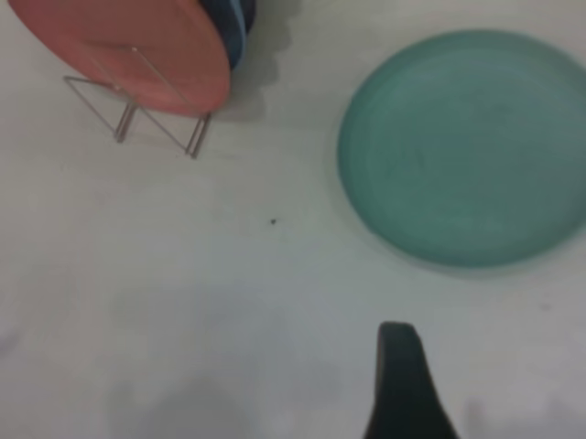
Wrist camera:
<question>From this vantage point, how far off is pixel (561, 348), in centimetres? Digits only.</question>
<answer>37.2</answer>
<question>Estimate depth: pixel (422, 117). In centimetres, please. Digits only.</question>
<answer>46.0</answer>
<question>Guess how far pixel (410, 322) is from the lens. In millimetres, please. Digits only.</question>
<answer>406</answer>
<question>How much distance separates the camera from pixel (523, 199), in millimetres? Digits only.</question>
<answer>412</answer>
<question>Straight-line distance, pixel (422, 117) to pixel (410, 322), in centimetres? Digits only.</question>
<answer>17.0</answer>
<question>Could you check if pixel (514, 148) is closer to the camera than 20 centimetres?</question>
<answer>no</answer>
